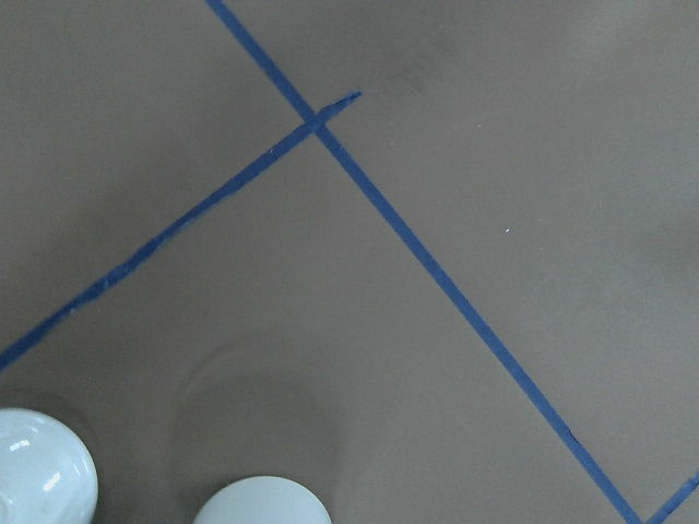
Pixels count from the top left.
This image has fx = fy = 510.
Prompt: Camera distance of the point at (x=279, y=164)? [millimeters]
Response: Somewhere near 354 millimeters.

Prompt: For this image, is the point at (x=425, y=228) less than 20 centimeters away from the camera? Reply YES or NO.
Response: NO.

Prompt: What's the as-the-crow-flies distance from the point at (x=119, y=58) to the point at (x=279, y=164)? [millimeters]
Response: Straight line: 127 millimeters.

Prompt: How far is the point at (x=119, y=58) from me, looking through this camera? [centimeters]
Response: The point at (x=119, y=58) sits about 34.1 centimeters away.

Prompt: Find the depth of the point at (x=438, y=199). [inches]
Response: The camera is 14.5 inches from the point at (x=438, y=199).

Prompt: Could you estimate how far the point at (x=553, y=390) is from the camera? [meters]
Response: It's 0.380 meters away.

